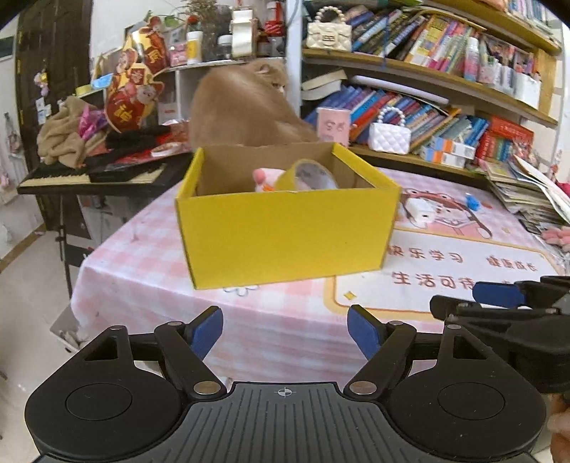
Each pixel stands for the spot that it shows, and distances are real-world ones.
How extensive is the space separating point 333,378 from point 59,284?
1717 mm

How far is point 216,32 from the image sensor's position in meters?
0.68

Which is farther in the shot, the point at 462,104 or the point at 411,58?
the point at 462,104

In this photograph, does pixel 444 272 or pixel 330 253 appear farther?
pixel 444 272

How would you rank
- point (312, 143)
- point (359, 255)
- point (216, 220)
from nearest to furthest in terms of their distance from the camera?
point (216, 220)
point (359, 255)
point (312, 143)

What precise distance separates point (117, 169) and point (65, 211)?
77.6 centimetres

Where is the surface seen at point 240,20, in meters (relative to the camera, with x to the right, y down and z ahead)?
(-0.122, -0.593, 0.507)

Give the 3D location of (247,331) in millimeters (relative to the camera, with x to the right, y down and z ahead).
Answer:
(-46, 100, 295)

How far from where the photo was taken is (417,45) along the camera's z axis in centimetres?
56.0

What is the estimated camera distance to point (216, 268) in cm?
28.3

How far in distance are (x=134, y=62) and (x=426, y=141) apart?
0.99m

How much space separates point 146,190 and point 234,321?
45.3cm

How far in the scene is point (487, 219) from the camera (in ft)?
1.62

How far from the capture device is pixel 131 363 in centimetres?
6.4

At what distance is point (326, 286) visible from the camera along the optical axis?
0.31 m

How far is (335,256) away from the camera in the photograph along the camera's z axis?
306 mm

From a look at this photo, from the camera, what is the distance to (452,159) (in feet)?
2.24

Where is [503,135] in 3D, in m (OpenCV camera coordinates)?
(0.769, -0.391, 0.647)

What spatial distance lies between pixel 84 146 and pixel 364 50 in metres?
1.01

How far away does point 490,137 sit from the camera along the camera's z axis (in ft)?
2.24

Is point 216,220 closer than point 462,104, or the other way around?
point 216,220

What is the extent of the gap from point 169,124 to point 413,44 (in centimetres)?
84.5

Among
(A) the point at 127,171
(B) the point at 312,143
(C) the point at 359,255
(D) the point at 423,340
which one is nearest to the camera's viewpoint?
(D) the point at 423,340
